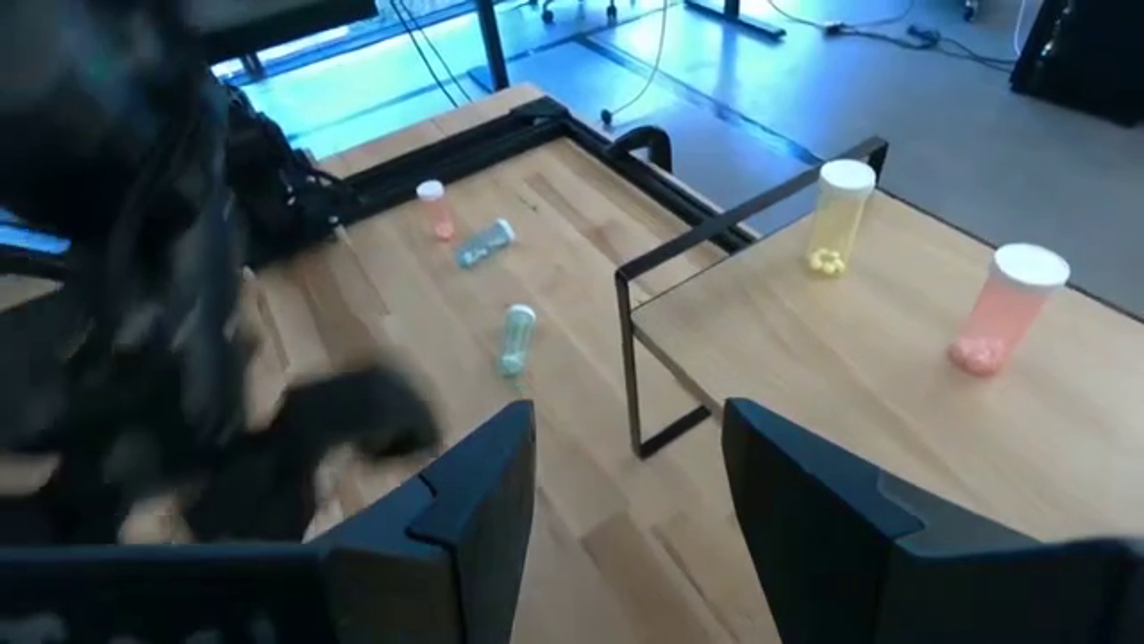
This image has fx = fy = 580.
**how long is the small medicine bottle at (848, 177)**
About 6.6 centimeters

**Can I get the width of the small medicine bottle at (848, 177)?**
About 2.4 centimeters

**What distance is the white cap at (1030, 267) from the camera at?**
About 23.6 centimeters

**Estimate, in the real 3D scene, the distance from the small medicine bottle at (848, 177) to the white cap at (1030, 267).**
About 9.1 centimeters

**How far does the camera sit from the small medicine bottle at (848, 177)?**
About 29.2 centimeters

